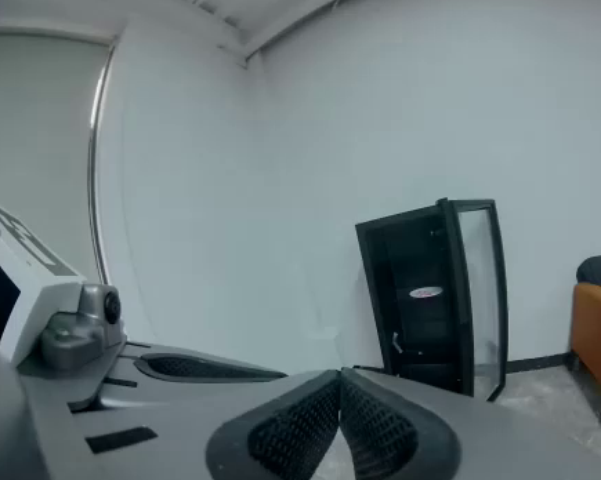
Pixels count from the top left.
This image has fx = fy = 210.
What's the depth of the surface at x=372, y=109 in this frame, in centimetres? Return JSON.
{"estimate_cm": 115.9}
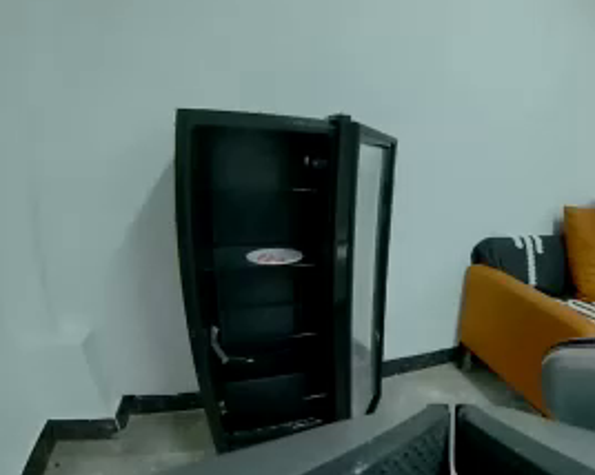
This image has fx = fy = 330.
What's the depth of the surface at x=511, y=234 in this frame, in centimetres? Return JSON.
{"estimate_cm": 138.5}
